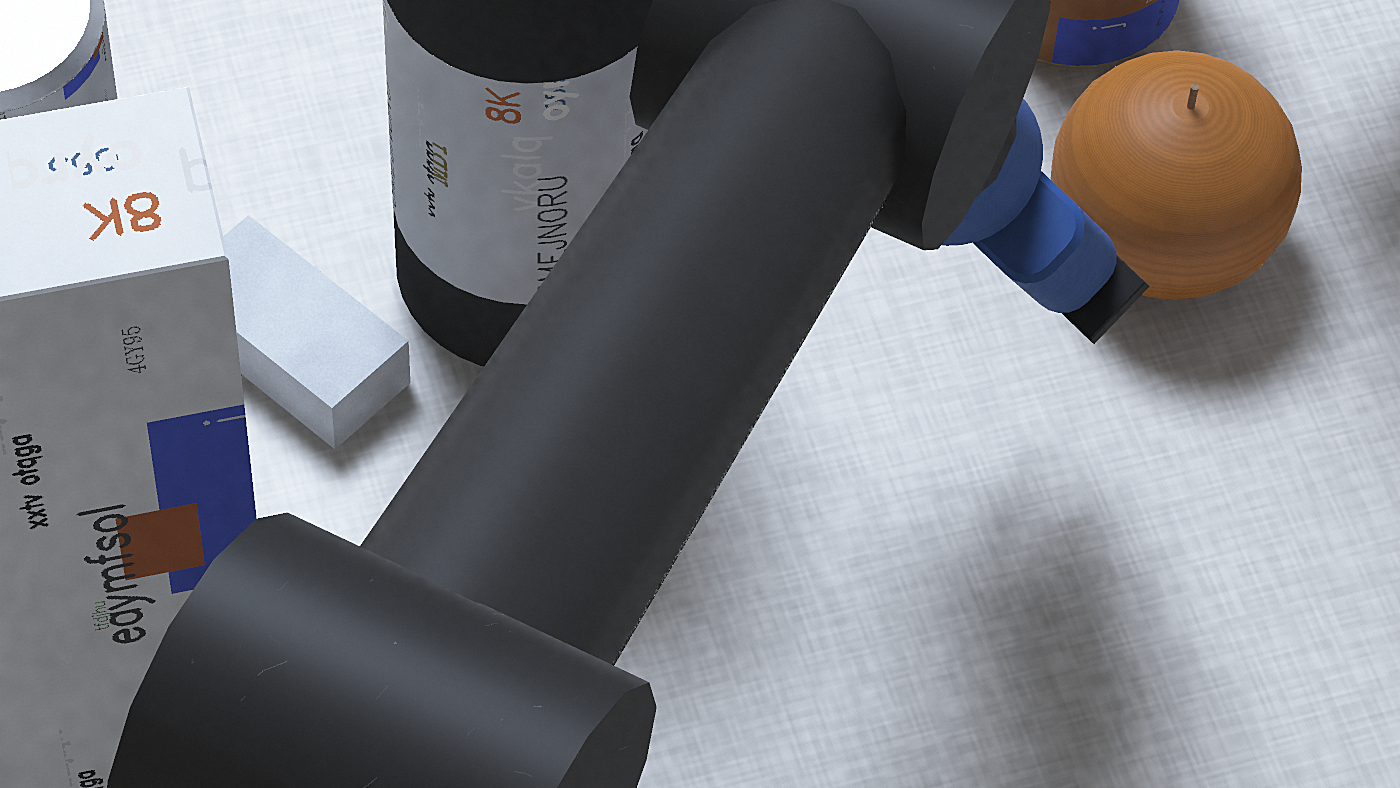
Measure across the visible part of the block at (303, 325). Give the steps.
Real size ≈ 4.1 cm
Edges: (255, 385), (336, 285)
Size in pixels = √((336 − 255)² + (385 − 285)²) = 129 px
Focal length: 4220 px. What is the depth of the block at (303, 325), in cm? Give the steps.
Distance = focal length × real size ÷ size in pixels = 4220 × 4.1 ÷ 129 = 134.1 cm
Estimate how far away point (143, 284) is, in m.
1.012
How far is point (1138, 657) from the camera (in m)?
1.313
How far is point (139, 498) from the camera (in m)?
1.091
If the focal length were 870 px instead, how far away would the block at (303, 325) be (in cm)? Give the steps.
Distance = focal length × real size ÷ size in pixels = 870 × 4.1 ÷ 129 = 27.7 cm
